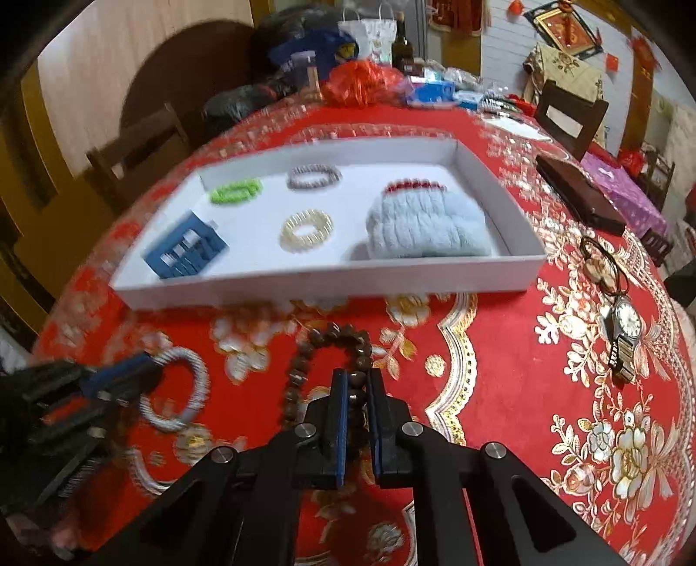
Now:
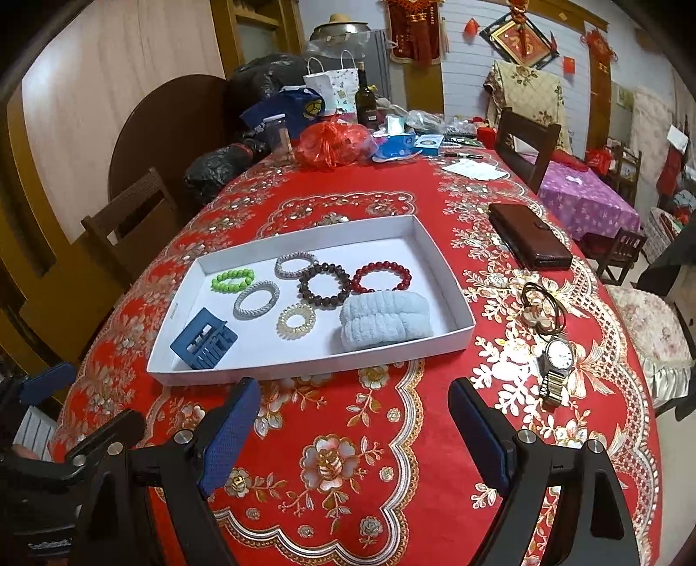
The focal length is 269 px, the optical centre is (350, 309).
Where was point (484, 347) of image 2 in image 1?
[547, 293]
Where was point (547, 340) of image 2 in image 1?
[611, 301]
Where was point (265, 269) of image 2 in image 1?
[275, 181]
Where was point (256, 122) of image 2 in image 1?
[283, 59]
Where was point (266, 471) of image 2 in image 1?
[234, 432]
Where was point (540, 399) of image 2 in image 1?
[609, 370]
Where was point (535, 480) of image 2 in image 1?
on the gripper
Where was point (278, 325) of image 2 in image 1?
[282, 235]
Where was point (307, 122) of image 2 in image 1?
[338, 63]
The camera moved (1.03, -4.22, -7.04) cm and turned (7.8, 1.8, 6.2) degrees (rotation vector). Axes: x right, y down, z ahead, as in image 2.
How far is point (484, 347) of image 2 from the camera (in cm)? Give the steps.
Same point in image 1: (547, 293)
Lens distortion: too large to triangulate
Estimated depth ≈ 23.5 cm
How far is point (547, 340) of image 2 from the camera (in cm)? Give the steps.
Same point in image 1: (611, 301)
Lens distortion: too large to triangulate
Estimated depth ≈ 22.5 cm
